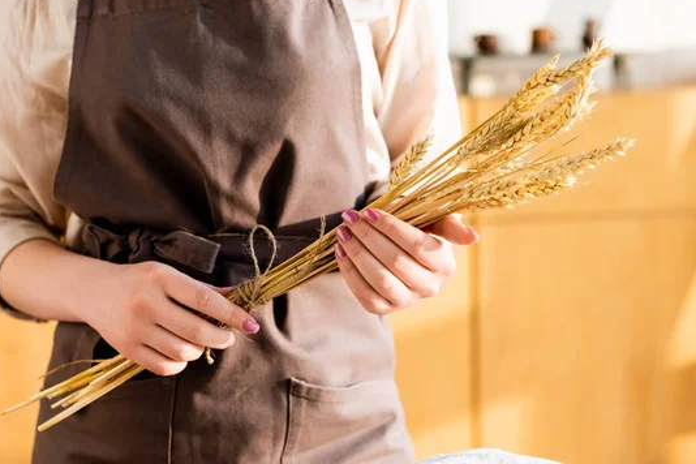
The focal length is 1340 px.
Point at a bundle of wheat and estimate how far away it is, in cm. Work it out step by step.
Location: (426, 193)
Edges: (4, 412), (609, 52)
Apparent span = sqrt((609 - 4)^2 + (412 - 52)^2) = 704 px
Actual span: about 63.0 cm
Distance = focal length * actual span / apparent span = 1340 * 63.0 / 704 = 119.9 cm
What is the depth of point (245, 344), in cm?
143.2
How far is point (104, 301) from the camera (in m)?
1.392
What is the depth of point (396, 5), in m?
1.484
